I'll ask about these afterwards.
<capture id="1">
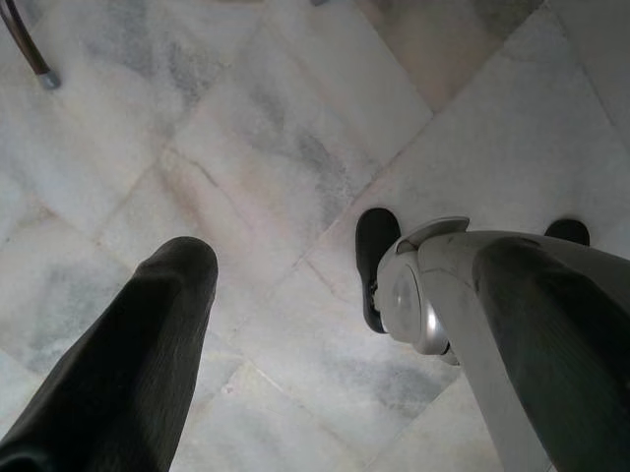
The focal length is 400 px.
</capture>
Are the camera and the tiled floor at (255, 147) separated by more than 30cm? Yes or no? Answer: yes
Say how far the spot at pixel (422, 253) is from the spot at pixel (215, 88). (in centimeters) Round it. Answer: 43cm
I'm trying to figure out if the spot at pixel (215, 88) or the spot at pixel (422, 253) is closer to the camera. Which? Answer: the spot at pixel (422, 253)
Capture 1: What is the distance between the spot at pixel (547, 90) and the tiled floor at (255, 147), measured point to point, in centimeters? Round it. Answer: 42cm
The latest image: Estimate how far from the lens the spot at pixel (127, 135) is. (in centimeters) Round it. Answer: 58cm
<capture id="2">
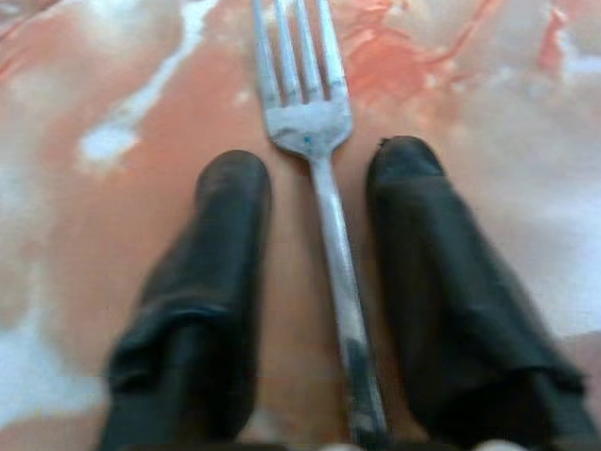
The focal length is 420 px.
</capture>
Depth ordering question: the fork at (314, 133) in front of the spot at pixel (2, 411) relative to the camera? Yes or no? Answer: no
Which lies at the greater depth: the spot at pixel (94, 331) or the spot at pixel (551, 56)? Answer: the spot at pixel (551, 56)
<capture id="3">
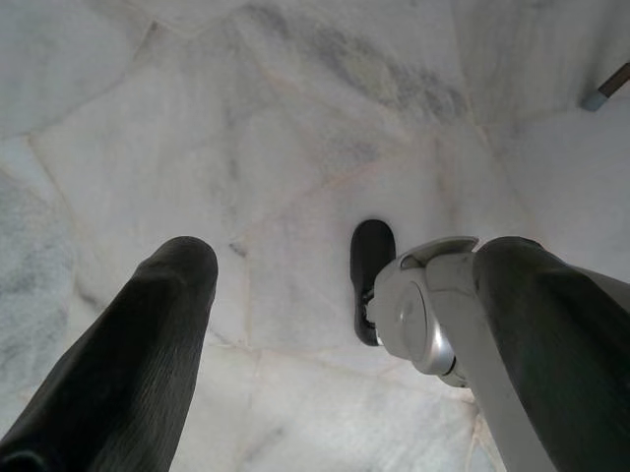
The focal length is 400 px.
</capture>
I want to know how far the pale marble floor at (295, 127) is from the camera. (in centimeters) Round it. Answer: 59cm
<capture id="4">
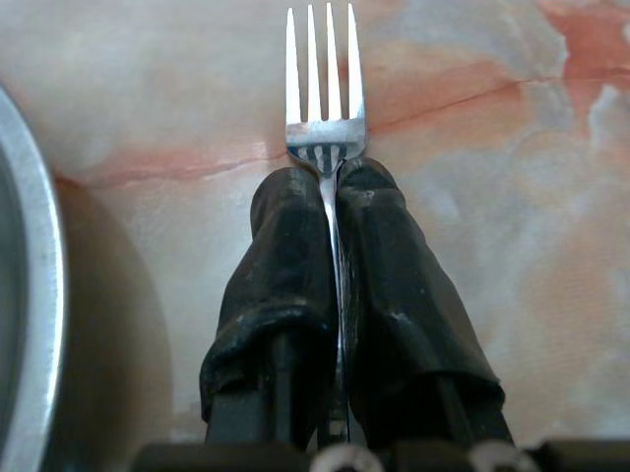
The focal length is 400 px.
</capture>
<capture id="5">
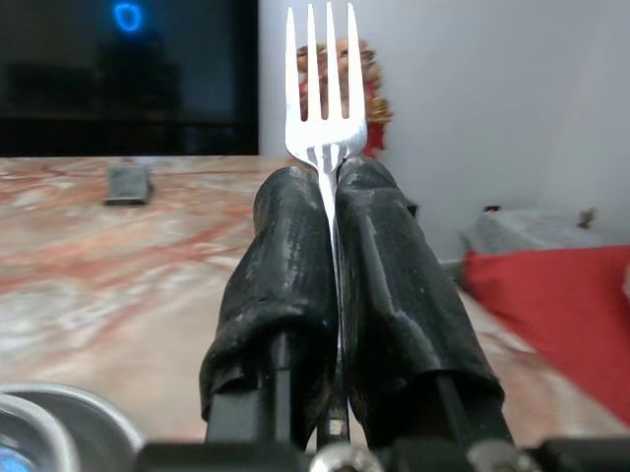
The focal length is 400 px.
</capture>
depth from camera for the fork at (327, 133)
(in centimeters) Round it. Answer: 11cm
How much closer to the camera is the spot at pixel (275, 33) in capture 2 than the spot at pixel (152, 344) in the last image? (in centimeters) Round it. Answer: 16cm
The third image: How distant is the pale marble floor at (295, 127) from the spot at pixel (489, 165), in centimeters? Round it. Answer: 29cm
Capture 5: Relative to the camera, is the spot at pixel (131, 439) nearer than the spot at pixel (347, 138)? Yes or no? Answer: no
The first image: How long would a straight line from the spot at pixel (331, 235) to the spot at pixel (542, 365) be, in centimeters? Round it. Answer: 52cm
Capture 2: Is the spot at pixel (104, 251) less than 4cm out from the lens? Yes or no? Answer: no
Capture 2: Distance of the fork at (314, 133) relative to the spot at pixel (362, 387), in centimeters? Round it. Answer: 7cm
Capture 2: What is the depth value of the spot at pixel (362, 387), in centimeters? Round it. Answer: 7cm
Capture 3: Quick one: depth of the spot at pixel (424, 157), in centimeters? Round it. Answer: 59cm
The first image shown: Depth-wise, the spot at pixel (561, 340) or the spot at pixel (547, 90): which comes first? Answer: the spot at pixel (561, 340)
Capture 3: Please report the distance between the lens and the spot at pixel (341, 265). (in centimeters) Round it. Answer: 60cm
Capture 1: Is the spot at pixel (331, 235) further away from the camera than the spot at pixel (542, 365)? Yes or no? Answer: yes
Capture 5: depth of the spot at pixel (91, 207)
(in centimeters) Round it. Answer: 54cm
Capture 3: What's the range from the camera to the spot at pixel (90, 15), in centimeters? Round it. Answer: 59cm
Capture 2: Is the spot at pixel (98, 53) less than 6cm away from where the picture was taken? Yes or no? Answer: no
